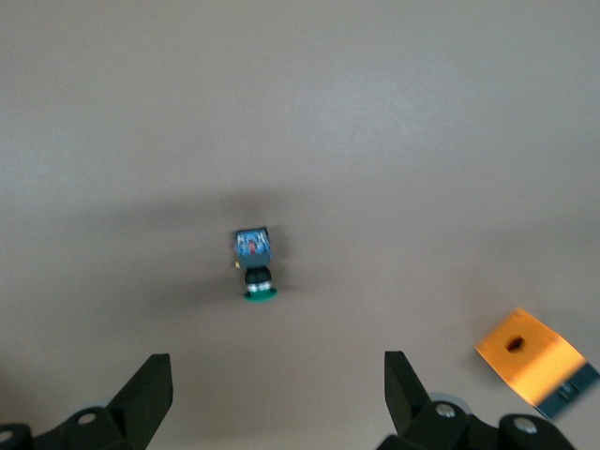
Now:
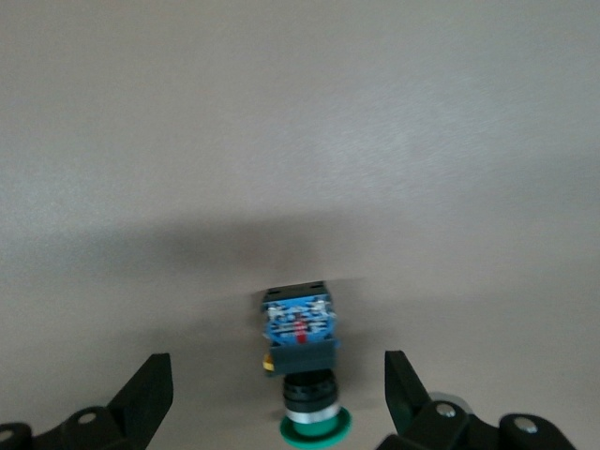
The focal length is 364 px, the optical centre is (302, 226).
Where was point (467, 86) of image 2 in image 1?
[336, 131]
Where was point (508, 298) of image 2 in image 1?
[357, 236]
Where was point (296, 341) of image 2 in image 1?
[250, 253]
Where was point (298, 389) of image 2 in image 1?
[250, 275]
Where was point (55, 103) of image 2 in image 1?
[130, 136]
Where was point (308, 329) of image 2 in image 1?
[256, 247]
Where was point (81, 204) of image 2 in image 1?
[144, 187]
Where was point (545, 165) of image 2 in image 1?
[375, 171]
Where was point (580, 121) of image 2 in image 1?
[392, 149]
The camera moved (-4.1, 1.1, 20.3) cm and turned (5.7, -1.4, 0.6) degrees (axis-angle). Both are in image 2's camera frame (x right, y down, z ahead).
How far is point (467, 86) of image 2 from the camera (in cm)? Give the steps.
Same point in image 1: (336, 131)
Lens distortion: small
With the camera's turn undone = (336, 131) rotated by (-5.7, 1.4, -0.6) degrees = (343, 168)
Parallax in x = 343 − 467 = -124 px
Pixels from centre = 343 − 302 = 41 px
Depth = (focal length × move right − pixels from centre × move ahead) / parallax = (364 × (-4.1) − 41 × 20.3) / (-124) = (-1492.4 − 832.3) / (-124) = -2324.7 / (-124) = 18.7 cm
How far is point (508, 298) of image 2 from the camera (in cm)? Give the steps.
Same point in image 1: (357, 236)
Lens distortion: small
With the camera's turn undone = (357, 236) rotated by (-5.7, 1.4, -0.6) degrees = (367, 272)
Parallax in x = 367 − 508 = -141 px
Pixels from centre = 367 − 302 = 65 px
Depth = (focal length × move right − pixels from centre × move ahead) / parallax = (364 × (-4.1) − 65 × 20.3) / (-141) = (-1492.4 − 1319.5) / (-141) = -2811.9 / (-141) = 19.9 cm
